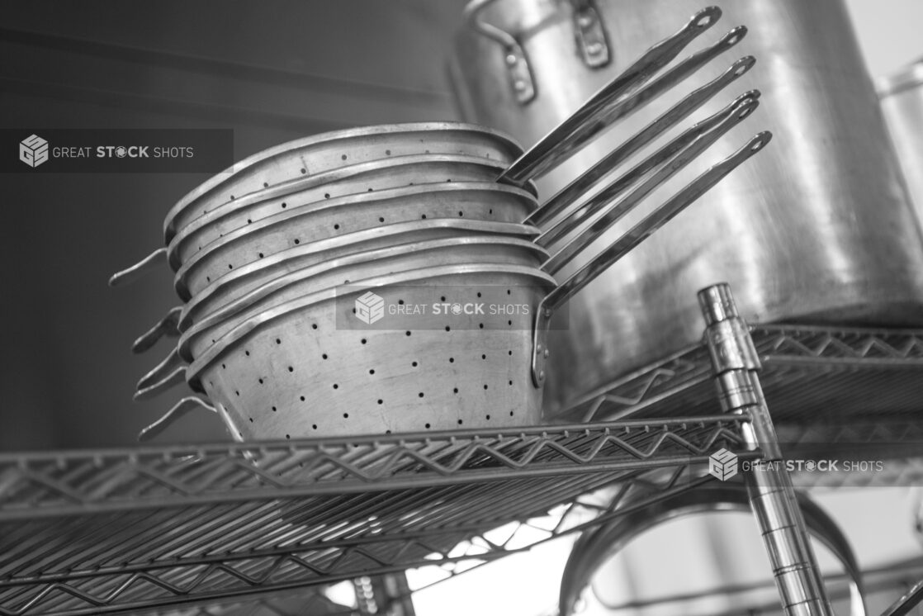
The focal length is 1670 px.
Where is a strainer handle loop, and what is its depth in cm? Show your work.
Location: (603, 104)
Endpoints: (504, 182), (718, 8)
Apparent span = √((718 − 504)² + (182 − 8)²) = 276 px
Real span ≈ 22.1 cm
Distance = focal length × real span ÷ apparent span = 1670 × 22.1 ÷ 276 = 133.7 cm
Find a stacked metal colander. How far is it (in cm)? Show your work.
Location: (412, 262)
Endpoints: (139, 386), (753, 109)
Apparent span = √((753 − 139)² + (386 − 109)²) = 674 px
Real span ≈ 51.8 cm
Distance = focal length × real span ÷ apparent span = 1670 × 51.8 ÷ 674 = 128.3 cm
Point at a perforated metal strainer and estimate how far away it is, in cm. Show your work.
Location: (328, 190)
Endpoints: (173, 237), (500, 163)
Apparent span = √((500 − 173)² + (237 − 163)²) = 335 px
Real span ≈ 25.9 cm
Distance = focal length × real span ÷ apparent span = 1670 × 25.9 ÷ 335 = 129.1 cm
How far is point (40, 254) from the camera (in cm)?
176.2
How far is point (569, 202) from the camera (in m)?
1.413
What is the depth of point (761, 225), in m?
1.547
